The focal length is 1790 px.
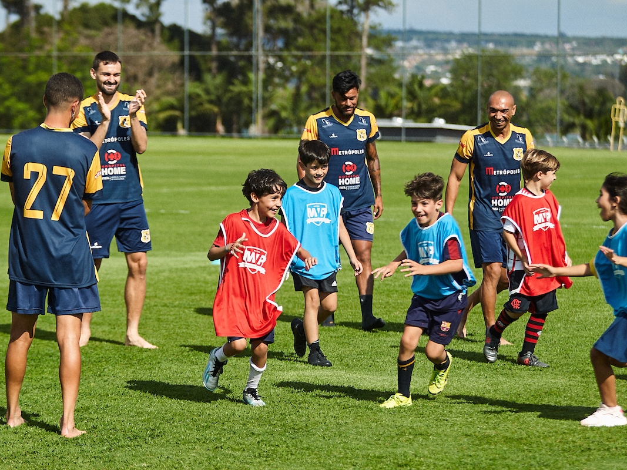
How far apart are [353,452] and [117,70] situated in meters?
6.22

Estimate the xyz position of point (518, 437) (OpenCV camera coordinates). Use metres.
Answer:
(1.16, 1.15, 10.14)

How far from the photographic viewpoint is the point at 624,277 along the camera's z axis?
33.5 feet

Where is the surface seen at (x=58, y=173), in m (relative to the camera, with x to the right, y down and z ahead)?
(-1.46, -0.35, 10.24)

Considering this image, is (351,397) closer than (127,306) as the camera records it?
Yes

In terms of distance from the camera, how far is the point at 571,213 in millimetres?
33827

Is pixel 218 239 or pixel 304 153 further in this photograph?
pixel 304 153

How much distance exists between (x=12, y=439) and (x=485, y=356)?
4.84m

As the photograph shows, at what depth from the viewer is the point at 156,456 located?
9.72 metres

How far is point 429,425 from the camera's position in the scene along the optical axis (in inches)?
421

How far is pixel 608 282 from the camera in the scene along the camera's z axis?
34.2 ft

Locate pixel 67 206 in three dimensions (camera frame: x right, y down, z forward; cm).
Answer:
(-142, -16, 1036)

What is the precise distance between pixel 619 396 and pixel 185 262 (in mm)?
13401

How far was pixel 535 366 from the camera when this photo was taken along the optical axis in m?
13.6

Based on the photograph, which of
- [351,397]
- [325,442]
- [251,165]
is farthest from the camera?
[251,165]

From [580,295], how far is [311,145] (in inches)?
243

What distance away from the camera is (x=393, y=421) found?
10889 millimetres

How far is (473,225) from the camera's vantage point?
15.8 metres

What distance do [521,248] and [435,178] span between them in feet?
7.21

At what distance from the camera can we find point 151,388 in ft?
41.5

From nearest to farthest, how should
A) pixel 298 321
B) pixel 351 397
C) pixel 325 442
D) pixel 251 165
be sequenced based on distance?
pixel 325 442, pixel 351 397, pixel 298 321, pixel 251 165

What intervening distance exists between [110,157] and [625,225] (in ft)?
20.9
